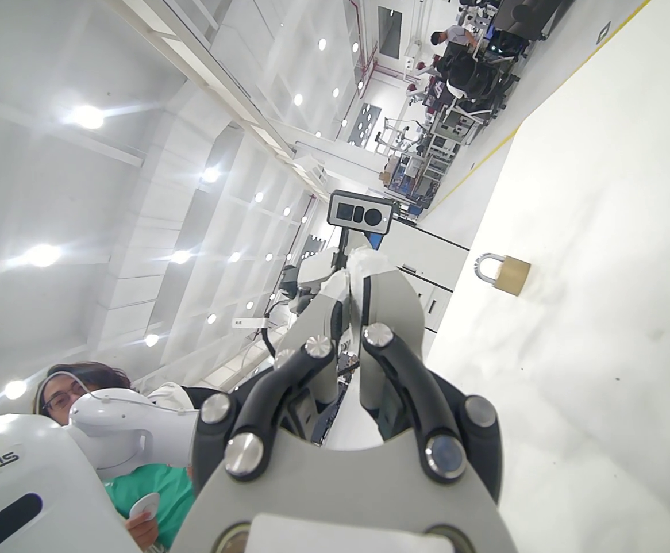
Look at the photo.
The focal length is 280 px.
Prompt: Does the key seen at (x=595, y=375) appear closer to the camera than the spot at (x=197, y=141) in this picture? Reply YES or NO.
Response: no key visible

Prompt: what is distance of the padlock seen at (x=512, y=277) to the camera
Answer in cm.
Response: 34

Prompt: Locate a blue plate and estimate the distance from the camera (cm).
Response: not in frame

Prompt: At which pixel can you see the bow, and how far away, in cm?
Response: not in this picture

